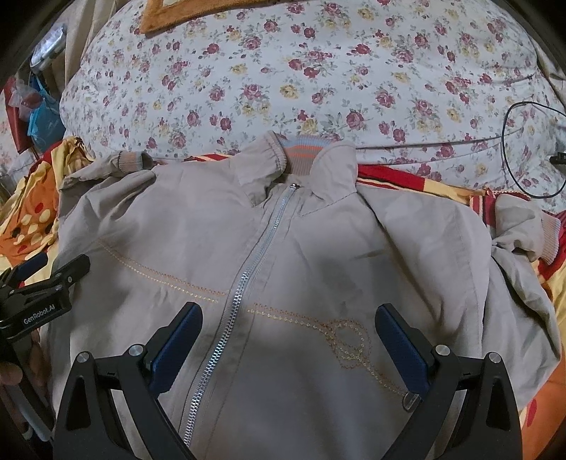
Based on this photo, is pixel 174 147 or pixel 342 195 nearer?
pixel 342 195

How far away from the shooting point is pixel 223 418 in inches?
3.74

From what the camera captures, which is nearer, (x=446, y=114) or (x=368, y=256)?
(x=368, y=256)

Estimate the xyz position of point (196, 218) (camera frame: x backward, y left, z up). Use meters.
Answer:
(-0.213, 0.093, 0.025)

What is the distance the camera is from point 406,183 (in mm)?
266

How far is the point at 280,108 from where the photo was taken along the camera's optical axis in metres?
0.27

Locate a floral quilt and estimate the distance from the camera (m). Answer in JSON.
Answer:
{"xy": [318, 71], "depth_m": 0.247}

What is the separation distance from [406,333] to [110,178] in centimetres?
44.5

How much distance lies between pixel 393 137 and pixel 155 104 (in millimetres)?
425

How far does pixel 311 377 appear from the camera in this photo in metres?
0.11

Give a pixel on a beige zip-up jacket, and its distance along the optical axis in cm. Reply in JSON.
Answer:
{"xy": [318, 248], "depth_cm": 17.9}

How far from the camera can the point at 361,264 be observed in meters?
0.17

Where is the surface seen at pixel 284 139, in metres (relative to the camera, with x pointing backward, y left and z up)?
(-0.289, 0.003, 0.147)

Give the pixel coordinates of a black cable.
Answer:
[502, 137]

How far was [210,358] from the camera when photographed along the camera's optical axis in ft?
0.40

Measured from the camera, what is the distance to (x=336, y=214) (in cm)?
19.3

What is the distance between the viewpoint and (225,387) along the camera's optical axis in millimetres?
109

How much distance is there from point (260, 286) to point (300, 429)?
0.10m

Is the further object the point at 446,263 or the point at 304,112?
the point at 304,112

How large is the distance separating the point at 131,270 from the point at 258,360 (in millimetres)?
147

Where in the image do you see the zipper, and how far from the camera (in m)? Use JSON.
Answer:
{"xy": [248, 276], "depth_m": 0.165}
